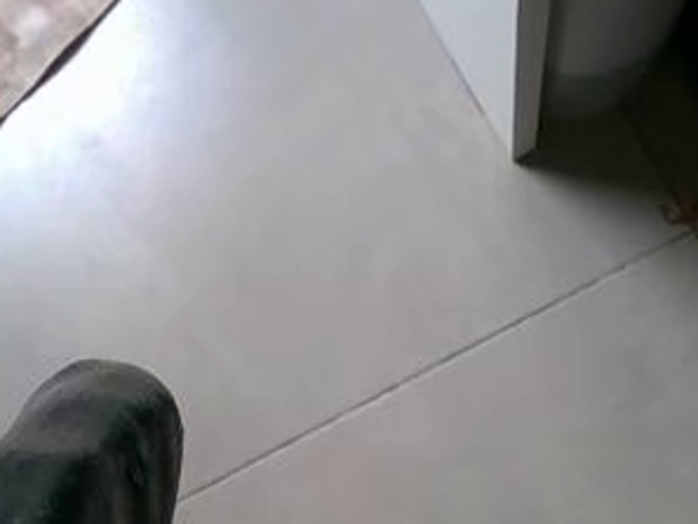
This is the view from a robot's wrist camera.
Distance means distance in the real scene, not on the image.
how far apart point <116, 391> and point <440, 468>
Answer:
Just about 23.3 in.
how far apart point <299, 316> and point <15, 198>
Answer:
Just about 9.7 in.
how far apart point <233, 365> and point <490, 64>
Answer:
Just about 11.0 in.
Is point <191, 203> further away from the camera than point <490, 64>? (Y/N)
Answer:
Y.
Is point <116, 391> in excess of 8 in from the lens? (Y/N)
Answer:
N.
Say the depth of point <233, 365>.
Answer:
Maybe 27.7 in.
Give the depth of point <15, 198> relative to the camera.
Answer:
The depth is 29.9 in.
